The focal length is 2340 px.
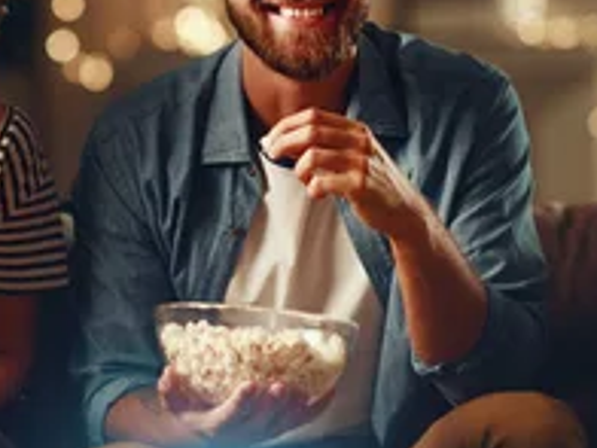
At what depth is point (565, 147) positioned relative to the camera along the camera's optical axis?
233 inches

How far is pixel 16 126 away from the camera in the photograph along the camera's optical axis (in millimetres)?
2584

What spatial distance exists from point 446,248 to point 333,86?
0.37 metres

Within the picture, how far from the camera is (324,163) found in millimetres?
2131

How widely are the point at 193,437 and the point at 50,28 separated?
3.83 metres

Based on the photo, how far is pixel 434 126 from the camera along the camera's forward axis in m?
2.57

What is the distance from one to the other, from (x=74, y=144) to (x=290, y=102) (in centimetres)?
353

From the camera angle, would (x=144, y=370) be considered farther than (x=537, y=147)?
No

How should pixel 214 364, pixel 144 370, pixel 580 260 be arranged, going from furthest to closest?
pixel 580 260 → pixel 144 370 → pixel 214 364

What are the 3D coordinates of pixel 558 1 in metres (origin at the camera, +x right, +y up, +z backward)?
(0.68, 0.59, -6.25)

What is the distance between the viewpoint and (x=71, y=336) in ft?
8.68

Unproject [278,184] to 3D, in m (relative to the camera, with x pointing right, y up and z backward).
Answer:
(-0.02, 0.04, -2.59)

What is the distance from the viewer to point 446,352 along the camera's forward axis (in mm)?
2351

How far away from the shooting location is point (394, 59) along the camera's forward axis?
2.64m

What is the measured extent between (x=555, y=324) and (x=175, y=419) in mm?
784

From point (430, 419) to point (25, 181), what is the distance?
1.66ft

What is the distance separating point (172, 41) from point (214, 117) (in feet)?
11.2

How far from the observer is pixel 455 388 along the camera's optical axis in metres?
2.39

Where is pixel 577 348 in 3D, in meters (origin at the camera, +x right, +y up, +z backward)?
(0.34, -0.15, -2.95)

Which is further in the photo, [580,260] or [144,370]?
[580,260]

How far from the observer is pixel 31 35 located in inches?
235

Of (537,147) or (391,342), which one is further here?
(537,147)

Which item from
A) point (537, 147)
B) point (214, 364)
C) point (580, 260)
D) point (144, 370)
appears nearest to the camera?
point (214, 364)
